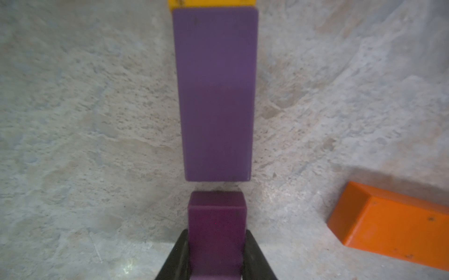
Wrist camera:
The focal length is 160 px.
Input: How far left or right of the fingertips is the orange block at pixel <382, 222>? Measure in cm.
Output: 7.9 centimeters to the right, roughly.
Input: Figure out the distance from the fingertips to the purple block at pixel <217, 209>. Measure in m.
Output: Estimated at 0.030 meters.
